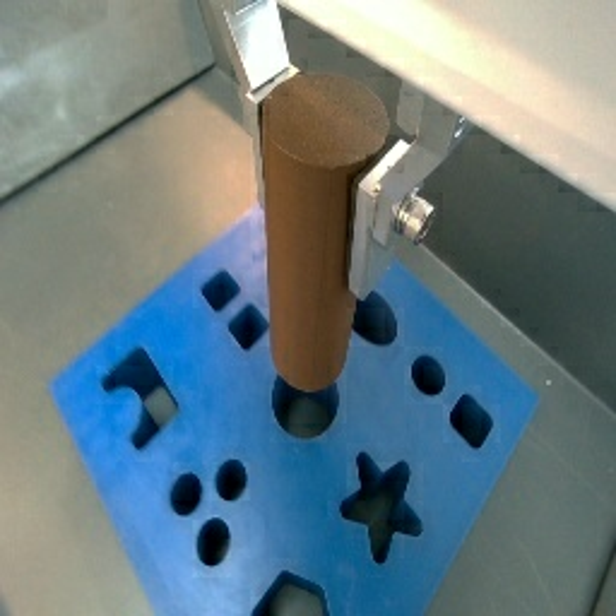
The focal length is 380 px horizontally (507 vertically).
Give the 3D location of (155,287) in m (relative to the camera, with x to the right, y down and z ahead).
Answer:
(-0.132, -0.014, 0.338)

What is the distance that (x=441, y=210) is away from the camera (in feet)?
1.090

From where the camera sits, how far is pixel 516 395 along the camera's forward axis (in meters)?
0.244

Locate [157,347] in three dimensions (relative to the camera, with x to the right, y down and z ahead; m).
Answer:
(-0.098, 0.021, 0.257)

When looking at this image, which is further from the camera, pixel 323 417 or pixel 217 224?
pixel 217 224

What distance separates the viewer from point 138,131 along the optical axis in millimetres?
430

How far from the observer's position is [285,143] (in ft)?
0.360

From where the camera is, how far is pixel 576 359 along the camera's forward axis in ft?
0.975

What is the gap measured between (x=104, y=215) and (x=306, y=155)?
334 mm

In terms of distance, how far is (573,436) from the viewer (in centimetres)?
28.4

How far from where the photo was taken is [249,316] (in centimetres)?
27.7

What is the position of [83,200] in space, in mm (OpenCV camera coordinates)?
(-224, -82, 383)

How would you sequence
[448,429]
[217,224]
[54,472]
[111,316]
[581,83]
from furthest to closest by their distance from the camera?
1. [217,224]
2. [111,316]
3. [54,472]
4. [448,429]
5. [581,83]

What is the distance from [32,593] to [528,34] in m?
0.324

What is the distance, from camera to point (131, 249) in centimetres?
35.6

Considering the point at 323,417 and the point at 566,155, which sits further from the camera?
the point at 323,417

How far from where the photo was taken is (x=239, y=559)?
0.202 meters

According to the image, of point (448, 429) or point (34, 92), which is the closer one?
point (448, 429)

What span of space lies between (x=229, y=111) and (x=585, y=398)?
0.415 meters

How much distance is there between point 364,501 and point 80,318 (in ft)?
0.856

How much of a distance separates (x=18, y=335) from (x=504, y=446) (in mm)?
379

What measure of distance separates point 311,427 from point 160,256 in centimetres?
19.1

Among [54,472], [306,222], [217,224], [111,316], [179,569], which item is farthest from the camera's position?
[217,224]
